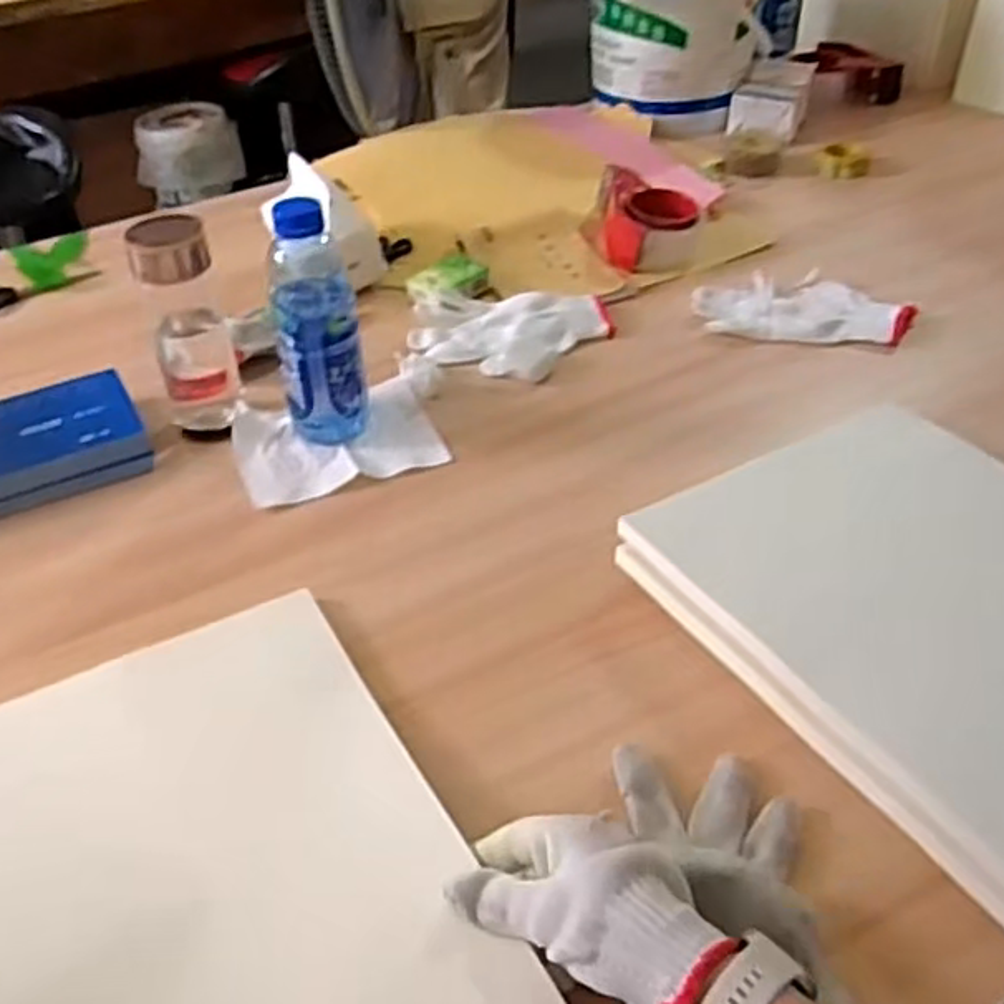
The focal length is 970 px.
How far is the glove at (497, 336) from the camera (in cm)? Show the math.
Edge pixels: (408, 334), (611, 334)
True size ≈ 20.1 cm
Size in the image = 611 - 408 = 203 px
Distance = focal length * true size / size in the image = 970 * 20.1 / 203 = 96.0 cm
